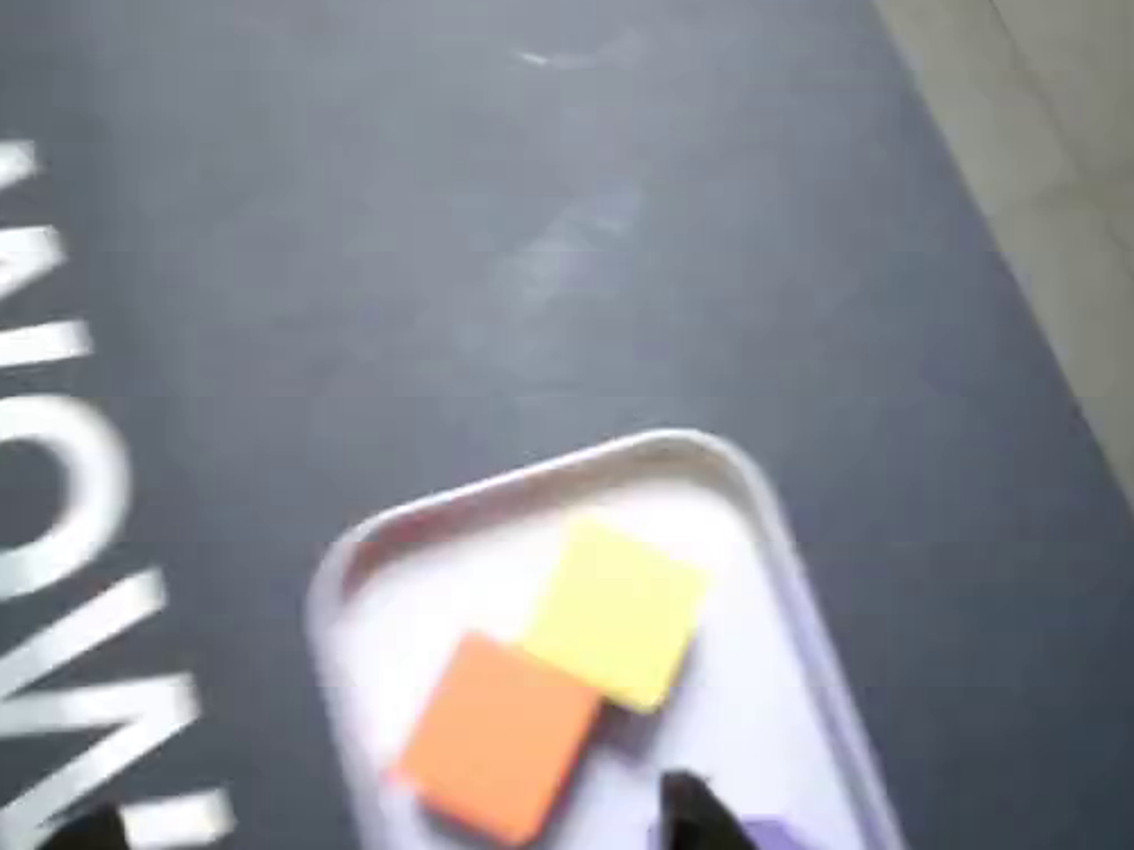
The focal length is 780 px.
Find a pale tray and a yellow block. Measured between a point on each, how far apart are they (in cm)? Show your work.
Pale tray: pixel (352, 574), depth ≈ 14.6 cm
Yellow block: pixel (618, 613), depth ≈ 13.3 cm
Difference in the image plane ≈ 4.8 cm
Depth difference = 14.6 − 13.3 = 1.3 cm
Distance = √(difference in the image plane² + depth difference²) = √(4.8² + 1.3²) = 5.0 cm
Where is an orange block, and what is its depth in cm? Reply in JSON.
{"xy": [500, 733], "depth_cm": 12.9}
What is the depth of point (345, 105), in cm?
15.9
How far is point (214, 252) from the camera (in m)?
0.15
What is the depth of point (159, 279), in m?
0.15
